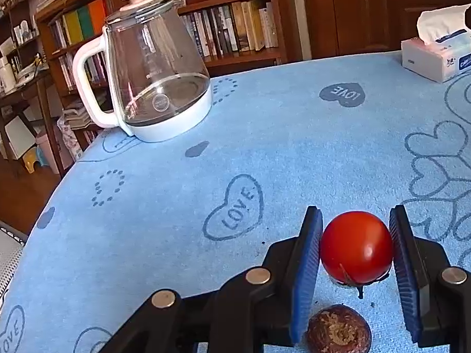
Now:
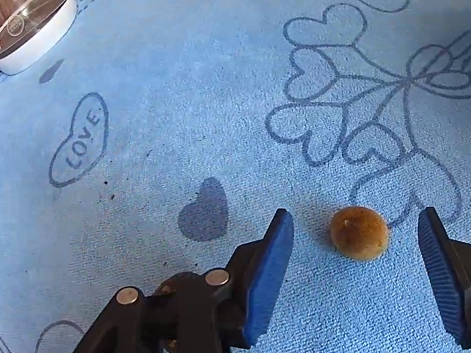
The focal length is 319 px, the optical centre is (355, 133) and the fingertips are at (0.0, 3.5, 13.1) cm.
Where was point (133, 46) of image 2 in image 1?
[278, 142]
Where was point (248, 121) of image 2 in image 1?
[383, 209]
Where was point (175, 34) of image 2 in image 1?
[315, 137]
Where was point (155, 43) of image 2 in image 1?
[298, 142]
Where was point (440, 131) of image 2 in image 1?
out of view
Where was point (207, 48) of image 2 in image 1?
[344, 152]
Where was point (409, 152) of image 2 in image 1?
out of view
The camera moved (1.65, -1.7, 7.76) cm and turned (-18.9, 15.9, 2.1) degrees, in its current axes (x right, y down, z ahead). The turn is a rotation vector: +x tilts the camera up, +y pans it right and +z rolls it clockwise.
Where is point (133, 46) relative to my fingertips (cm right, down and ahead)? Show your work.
Same point in image 1: (278, 142)
Lens distortion: too large to triangulate
Estimated depth ≈ 23.0 cm
Right of the camera ≈ -20.2 cm
Down from the camera ≈ -7.9 cm
Offset = (right, down, depth) − fingertips = (-20.2, -7.9, 23.0) − (0.0, 3.5, 13.1) = (-20.2, -11.4, 9.9) cm
Would closing now pinch that exact spot? no
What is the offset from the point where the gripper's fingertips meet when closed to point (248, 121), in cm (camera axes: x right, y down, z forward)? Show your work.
Same point in image 1: (383, 209)
Lens distortion: too large to triangulate
Estimated depth ≈ 19.5 cm
Right of the camera ≈ -6.8 cm
Down from the camera ≈ -0.8 cm
Offset = (right, down, depth) − fingertips = (-6.8, -0.8, 19.5) − (0.0, 3.5, 13.1) = (-6.8, -4.3, 6.4) cm
Would closing now pinch that exact spot? no
